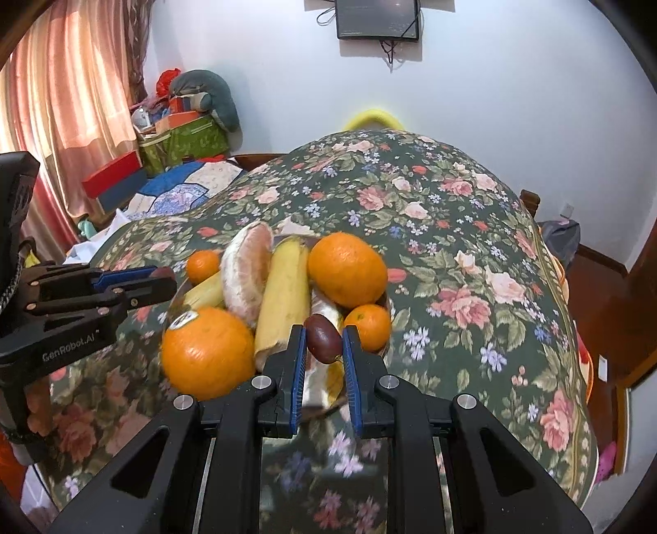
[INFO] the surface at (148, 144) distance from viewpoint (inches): 46.5
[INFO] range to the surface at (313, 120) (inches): 50.7
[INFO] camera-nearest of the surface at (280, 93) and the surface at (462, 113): surface at (462, 113)
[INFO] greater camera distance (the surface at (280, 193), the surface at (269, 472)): surface at (280, 193)
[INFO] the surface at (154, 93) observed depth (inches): 49.9
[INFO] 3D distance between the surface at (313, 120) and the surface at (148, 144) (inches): 41.7
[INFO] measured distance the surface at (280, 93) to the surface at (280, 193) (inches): 47.9
